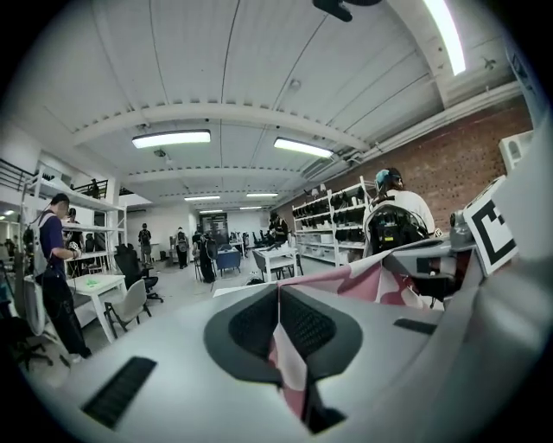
> distance from camera to the surface at (188, 111)?
[A] 2.10 m [B] 0.67 m [C] 1.19 m [D] 0.38 m
C
> which is nearer, the surface at (333, 197) or the surface at (328, 174)
[A] the surface at (333, 197) [B] the surface at (328, 174)
A
> Tell me the distance from the camera to the surface at (282, 262).
[A] 2.25 m [B] 4.32 m
A
> how far away is the surface at (163, 217) from the camera in this shot
[A] 4.28 m [B] 3.05 m [C] 8.43 m [D] 6.01 m
A
> From where this photo was taken, how far away is the surface at (190, 154)?
[A] 1.15 m [B] 2.34 m
B
> Not the pixel distance, the real one: how far is the surface at (190, 154) from the surface at (188, 111)?
[A] 1.36 m [B] 0.91 m
A
> Say the depth of the surface at (371, 150).
[A] 4.09 m [B] 2.18 m
B
> dist the surface at (333, 197) to the surface at (163, 217)?
[A] 3.35 m [B] 20.42 m [C] 11.18 m [D] 6.12 m
D
